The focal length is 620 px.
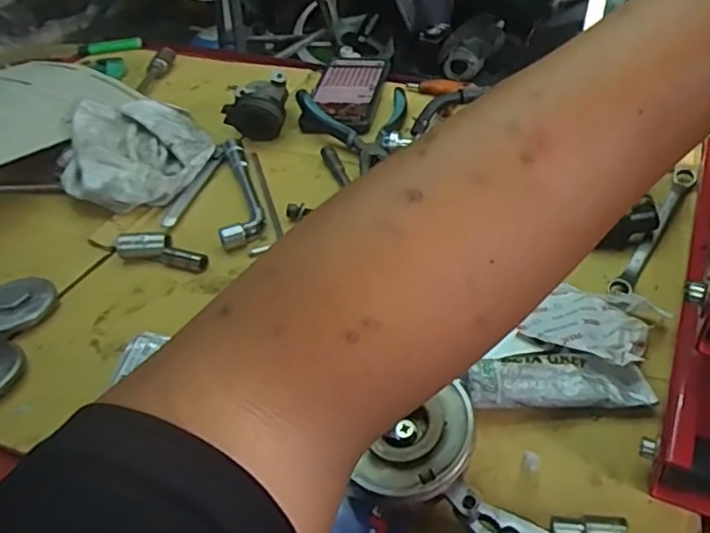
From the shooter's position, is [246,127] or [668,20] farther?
[246,127]

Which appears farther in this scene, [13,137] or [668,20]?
[13,137]

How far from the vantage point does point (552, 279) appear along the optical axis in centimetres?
23.1

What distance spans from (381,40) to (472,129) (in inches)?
82.27

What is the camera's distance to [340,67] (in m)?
0.781

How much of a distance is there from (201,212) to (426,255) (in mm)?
436

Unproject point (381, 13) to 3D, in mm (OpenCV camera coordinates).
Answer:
(92, -878, 2082)

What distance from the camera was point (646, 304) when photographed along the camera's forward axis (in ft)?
1.403

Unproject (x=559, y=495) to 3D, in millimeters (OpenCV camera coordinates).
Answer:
(118, 129, 358)

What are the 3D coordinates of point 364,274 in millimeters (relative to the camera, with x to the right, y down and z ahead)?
(4, 2, 209)

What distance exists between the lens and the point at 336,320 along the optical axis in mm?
209

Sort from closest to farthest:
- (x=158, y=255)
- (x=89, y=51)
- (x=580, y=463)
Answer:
(x=580, y=463)
(x=158, y=255)
(x=89, y=51)

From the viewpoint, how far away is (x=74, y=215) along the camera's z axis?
620 mm

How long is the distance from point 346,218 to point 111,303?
0.350 metres

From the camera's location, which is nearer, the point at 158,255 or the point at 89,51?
the point at 158,255

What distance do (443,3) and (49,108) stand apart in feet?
5.242

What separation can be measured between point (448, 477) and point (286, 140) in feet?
1.494

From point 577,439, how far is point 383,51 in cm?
200.4

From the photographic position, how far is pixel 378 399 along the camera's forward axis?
0.224m

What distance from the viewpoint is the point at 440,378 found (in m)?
0.232

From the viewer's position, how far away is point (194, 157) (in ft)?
2.098

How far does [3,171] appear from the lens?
25.16 inches

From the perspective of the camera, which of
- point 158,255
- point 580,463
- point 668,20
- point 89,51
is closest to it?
point 668,20
